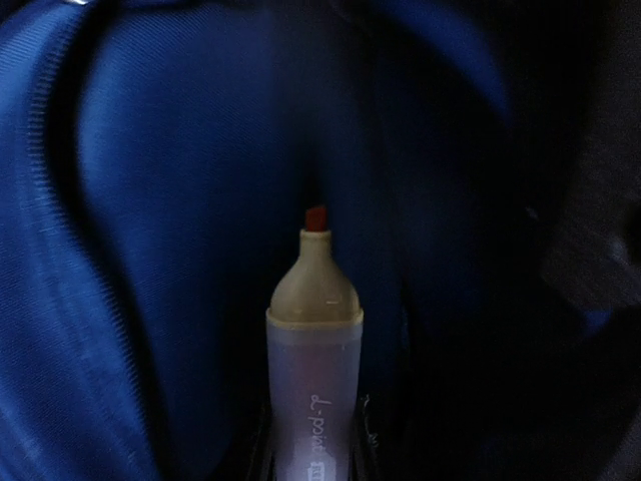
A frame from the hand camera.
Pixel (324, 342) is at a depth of 0.073 meters.
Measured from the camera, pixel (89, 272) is 0.083 meters away.
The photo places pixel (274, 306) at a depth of 0.078 meters.
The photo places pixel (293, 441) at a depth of 0.074 meters.
